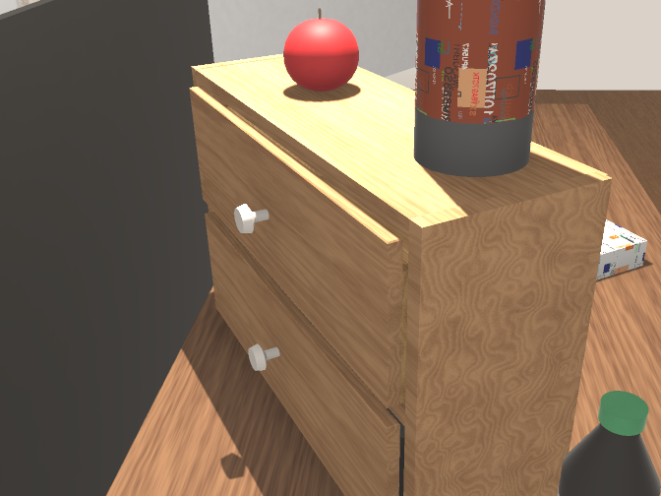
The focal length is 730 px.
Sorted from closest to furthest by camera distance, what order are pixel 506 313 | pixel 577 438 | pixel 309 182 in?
pixel 506 313 → pixel 309 182 → pixel 577 438

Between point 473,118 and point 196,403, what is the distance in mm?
482

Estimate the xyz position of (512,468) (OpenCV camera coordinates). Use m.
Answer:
(0.151, 0.183, 0.605)

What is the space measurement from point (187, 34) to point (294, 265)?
1.133 meters

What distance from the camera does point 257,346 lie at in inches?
29.25

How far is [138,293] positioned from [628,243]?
0.865 m

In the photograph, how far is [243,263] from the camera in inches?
31.37

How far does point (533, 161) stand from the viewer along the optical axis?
54.8cm

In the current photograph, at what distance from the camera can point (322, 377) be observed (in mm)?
652

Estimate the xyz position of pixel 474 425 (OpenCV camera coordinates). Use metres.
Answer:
(0.110, 0.136, 0.558)

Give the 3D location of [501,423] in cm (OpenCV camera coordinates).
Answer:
(13.4, 13.8, 57.2)

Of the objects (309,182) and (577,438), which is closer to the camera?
(309,182)

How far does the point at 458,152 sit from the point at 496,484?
11.05 inches

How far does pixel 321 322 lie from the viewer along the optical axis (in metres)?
0.621

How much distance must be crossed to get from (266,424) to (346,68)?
1.251 ft

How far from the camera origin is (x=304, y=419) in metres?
0.729

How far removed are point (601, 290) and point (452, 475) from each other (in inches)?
20.84

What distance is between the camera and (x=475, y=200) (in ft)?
1.605

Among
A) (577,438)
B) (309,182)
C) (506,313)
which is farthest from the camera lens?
(577,438)

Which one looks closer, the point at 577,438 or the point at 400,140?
the point at 400,140

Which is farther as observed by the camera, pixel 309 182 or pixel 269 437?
pixel 269 437

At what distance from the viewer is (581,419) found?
30.56 inches

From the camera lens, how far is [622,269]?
104.5cm
